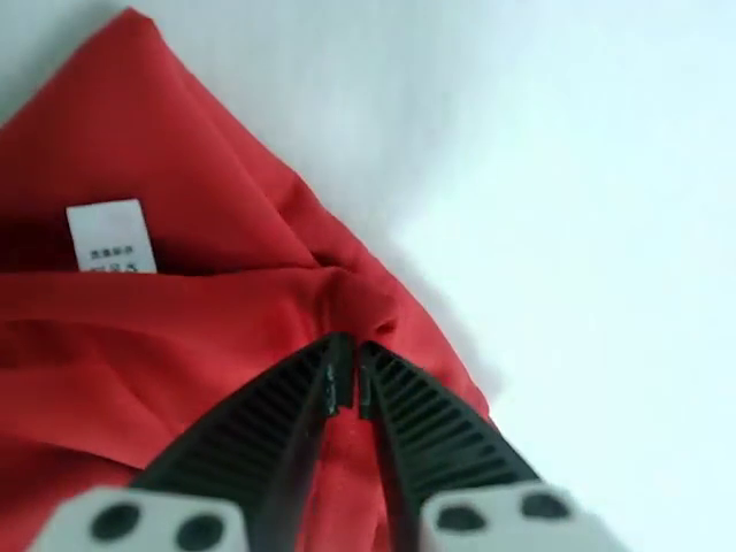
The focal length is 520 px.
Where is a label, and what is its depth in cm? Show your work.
Position in the image: (112, 237)
Edges: (106, 203), (115, 270)
Size in the image = √((115 - 106)² + (270 - 203)²) = 68 px
Real size ≈ 1.7 cm
Distance from the camera = focal length · real size / size in the image = 520 · 1.7 / 68 = 13.0 cm
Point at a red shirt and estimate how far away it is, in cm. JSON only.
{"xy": [171, 321], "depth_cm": 13.2}
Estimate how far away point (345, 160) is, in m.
0.138
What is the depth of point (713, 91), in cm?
13.4
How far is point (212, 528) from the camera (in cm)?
7.1
